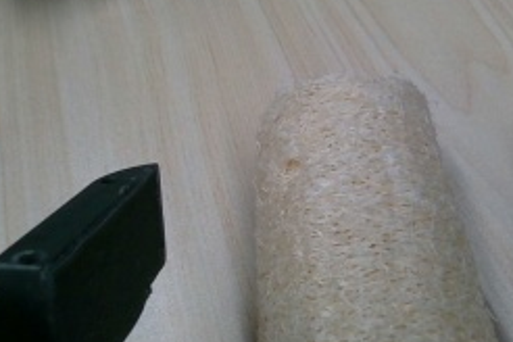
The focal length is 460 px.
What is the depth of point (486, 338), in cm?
8.5
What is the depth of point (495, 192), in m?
0.138
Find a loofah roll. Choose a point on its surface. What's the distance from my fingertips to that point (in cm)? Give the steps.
Where the fingertips would meet: pixel (350, 178), depth ≈ 11.2 cm
Loofah roll: pixel (374, 332), depth ≈ 7.7 cm
Ahead = object depth − fingertip depth = 7.7 − 11.2 = -3.5 cm
Right of the fingertips ≈ 0.1 cm
Down from the fingertips ≈ 2.4 cm
Straight-line distance = √(ahead² + right² + down²) = √((-3.5)² + 0.1² + 2.4²) = 4.2 cm
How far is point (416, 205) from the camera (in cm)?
9.0
